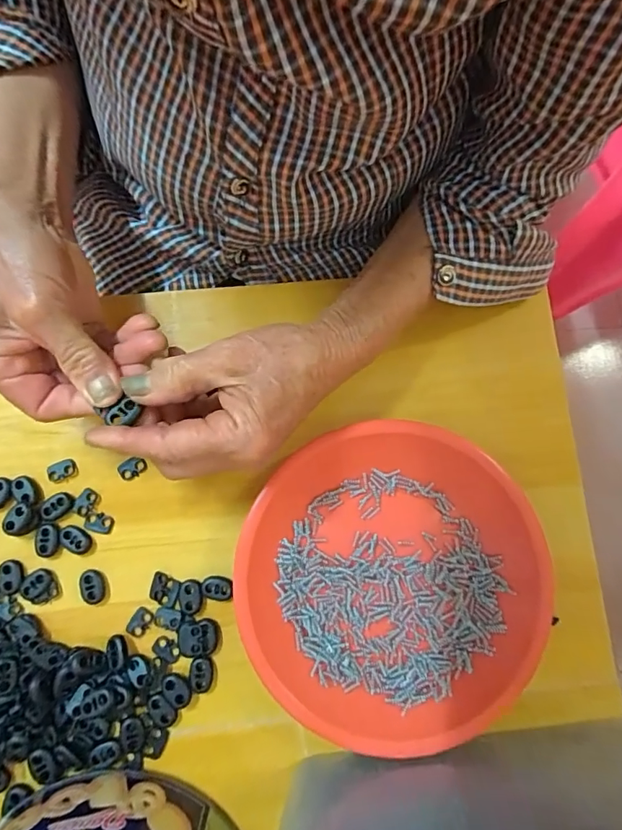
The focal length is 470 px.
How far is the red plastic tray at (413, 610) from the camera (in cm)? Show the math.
Edge pixels: (398, 420), (398, 759)
Actual size ≈ 21.9 cm
Apparent size = 759 - 420 = 339 px
Depth = focal length × actual size / apparent size = 470 × 21.9 / 339 = 30.4 cm
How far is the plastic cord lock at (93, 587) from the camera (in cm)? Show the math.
Edge pixels: (93, 569), (93, 605)
Actual size ≈ 2.4 cm
Apparent size = 605 - 569 = 36 px
Depth = focal length × actual size / apparent size = 470 × 2.4 / 36 = 31.3 cm
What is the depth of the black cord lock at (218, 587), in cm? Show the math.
Edge pixels: (201, 588), (232, 588)
Actual size ≈ 2.0 cm
Apparent size = 232 - 201 = 31 px
Depth = focal length × actual size / apparent size = 470 × 2.0 / 31 = 30.3 cm
